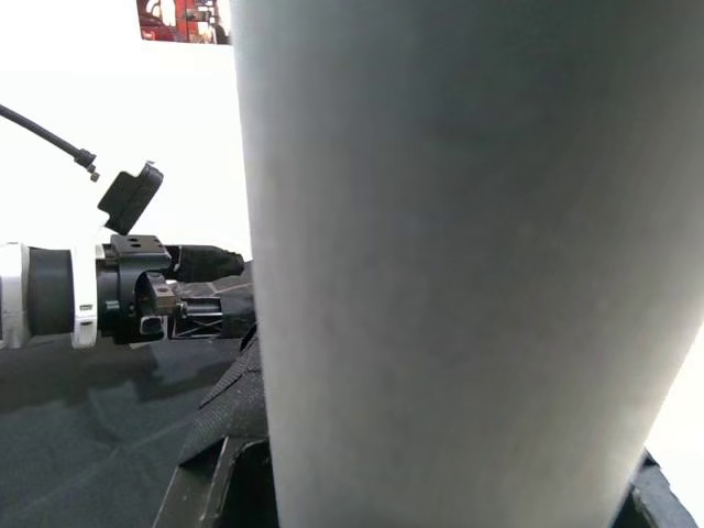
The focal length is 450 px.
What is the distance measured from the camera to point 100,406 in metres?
0.253

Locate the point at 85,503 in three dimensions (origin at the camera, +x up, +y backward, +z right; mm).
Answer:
(-118, -216, -131)

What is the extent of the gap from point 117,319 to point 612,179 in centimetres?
27.9

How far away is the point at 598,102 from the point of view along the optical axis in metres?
0.038

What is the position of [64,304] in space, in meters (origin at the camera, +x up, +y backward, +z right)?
(-0.024, -0.245, -0.161)

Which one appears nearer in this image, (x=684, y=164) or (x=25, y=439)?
(x=684, y=164)

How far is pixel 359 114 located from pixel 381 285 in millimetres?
17

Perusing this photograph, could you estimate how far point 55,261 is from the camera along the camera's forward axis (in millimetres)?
245

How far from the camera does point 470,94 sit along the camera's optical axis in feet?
0.126

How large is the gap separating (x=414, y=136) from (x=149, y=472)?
0.832ft

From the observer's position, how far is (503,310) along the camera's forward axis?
4.5 cm

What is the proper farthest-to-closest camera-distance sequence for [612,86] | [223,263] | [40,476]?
1. [223,263]
2. [40,476]
3. [612,86]

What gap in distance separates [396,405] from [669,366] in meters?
0.033

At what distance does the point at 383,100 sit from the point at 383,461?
4.3 cm

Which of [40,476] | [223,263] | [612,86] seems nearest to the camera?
[612,86]

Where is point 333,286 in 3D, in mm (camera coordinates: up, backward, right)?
(-3, -49, -2)

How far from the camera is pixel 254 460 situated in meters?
0.065

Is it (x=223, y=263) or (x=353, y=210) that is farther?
(x=223, y=263)

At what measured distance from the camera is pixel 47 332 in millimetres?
251

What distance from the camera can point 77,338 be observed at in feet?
0.830

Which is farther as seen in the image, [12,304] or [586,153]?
[12,304]

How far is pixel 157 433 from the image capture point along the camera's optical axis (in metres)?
0.248
